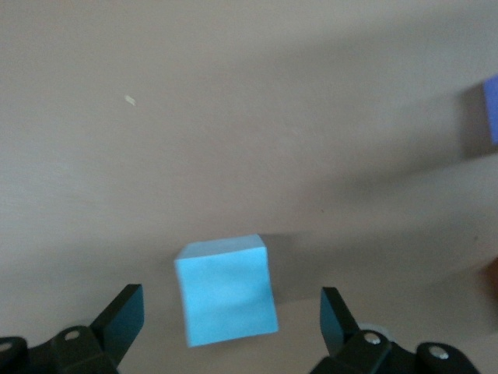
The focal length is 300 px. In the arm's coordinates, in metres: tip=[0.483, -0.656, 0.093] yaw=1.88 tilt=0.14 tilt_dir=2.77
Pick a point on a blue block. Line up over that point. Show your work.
Blue block: pixel (223, 273)
Spot straight below the gripper: (231, 294)
Offset right in the image ≈ -0.005 m
Offset up in the image ≈ 0.013 m
Image right, in the arm's axes = (cos(yaw), sin(yaw)) = (cos(1.88), sin(1.88)) = (-0.304, 0.953)
Image up, in the arm's axes = (-sin(yaw), cos(yaw)) = (-0.953, -0.304)
Move = offset right * image right + offset up * image up = -0.005 * (-0.304, 0.953) + 0.013 * (-0.953, -0.304) = (-0.011, -0.009) m
Goal = tip + move = (0.483, -0.656) + (-0.011, -0.009) = (0.472, -0.665) m
Distance to move = sqrt((-0.011)^2 + (-0.009)^2) = 0.014 m
Lined up before the move (within 0.02 m)? 0.014 < 0.02, so yes
